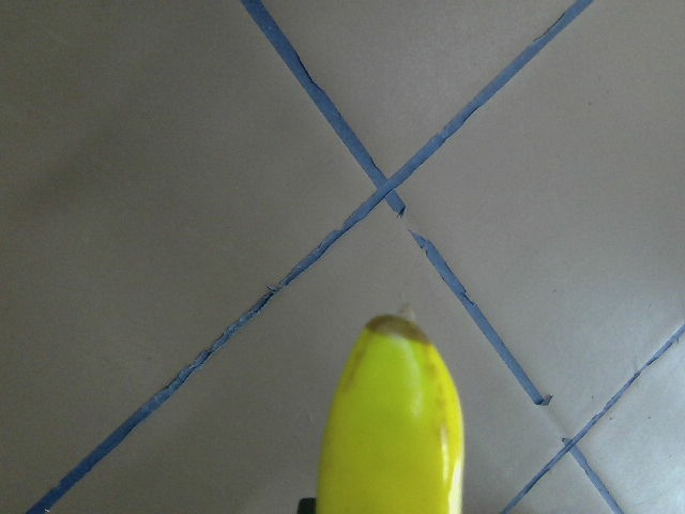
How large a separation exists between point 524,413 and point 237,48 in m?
0.435

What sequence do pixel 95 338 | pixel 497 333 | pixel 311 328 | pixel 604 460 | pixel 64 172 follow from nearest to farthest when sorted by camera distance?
pixel 64 172, pixel 95 338, pixel 311 328, pixel 497 333, pixel 604 460

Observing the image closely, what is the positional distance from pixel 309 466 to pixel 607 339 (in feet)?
1.106

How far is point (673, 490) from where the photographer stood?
69.0cm

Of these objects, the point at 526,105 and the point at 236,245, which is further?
the point at 526,105

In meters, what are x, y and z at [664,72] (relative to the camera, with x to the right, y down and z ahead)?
(0.285, -0.167, 0.439)

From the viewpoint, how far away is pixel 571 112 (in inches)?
16.26

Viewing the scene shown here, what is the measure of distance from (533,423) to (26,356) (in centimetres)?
46.4

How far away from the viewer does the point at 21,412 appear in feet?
1.043

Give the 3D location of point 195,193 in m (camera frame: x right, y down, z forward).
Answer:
(-0.094, -0.042, 0.317)

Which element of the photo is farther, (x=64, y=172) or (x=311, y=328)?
(x=311, y=328)

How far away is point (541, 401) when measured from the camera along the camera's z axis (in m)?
0.515

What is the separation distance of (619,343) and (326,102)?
1.371ft

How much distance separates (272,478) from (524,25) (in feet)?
1.337

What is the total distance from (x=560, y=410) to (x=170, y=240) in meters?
0.440

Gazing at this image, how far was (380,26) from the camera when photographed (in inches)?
12.97

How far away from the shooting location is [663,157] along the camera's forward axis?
1.550 ft

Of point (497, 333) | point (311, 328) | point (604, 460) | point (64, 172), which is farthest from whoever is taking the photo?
point (604, 460)

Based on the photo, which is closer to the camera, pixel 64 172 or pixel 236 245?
pixel 64 172

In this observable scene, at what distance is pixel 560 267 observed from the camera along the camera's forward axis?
0.464 metres

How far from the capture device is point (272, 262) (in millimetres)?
353

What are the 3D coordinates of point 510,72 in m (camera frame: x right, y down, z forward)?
(0.127, -0.143, 0.379)

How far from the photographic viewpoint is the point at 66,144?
0.282m
